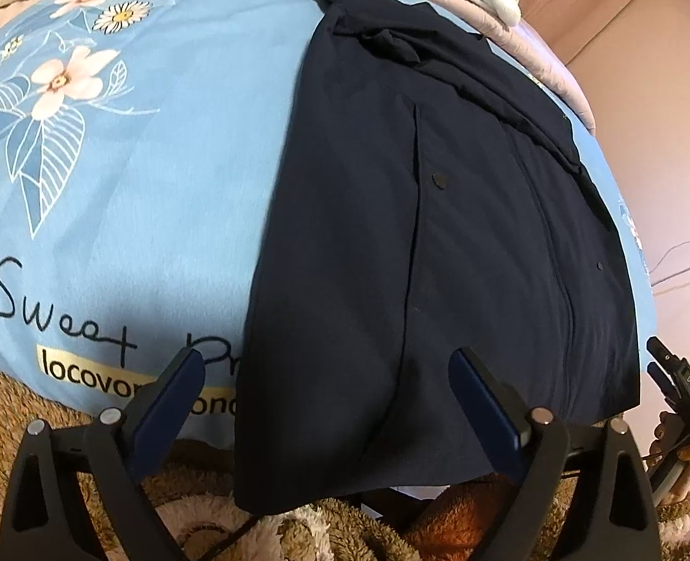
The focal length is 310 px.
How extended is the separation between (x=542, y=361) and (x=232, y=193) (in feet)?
0.758

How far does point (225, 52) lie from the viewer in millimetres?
174

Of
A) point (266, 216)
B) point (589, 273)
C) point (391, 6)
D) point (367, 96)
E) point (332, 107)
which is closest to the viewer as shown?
point (266, 216)

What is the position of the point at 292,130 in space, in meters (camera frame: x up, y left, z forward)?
(0.085, 0.029, 0.160)

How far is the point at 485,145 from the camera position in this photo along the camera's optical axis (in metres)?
0.253

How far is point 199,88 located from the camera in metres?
0.153

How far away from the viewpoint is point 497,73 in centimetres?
29.4

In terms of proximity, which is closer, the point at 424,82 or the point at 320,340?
the point at 320,340

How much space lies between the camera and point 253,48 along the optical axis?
0.187 metres

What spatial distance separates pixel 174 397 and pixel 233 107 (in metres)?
0.163

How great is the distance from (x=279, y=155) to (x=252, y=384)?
12.0 cm

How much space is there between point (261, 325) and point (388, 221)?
8.6 centimetres

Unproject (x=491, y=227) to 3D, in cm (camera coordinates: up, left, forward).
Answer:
(3.7, -10.6, 20.3)

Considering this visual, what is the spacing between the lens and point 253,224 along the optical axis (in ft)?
0.461

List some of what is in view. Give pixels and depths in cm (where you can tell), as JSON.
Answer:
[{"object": "blue floral bedspread", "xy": [129, 188], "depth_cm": 11.7}, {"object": "brown plush blanket", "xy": [280, 540]}, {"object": "large dark navy garment", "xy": [431, 238], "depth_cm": 17.2}]

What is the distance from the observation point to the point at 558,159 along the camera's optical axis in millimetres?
357

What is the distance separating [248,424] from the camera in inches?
4.41
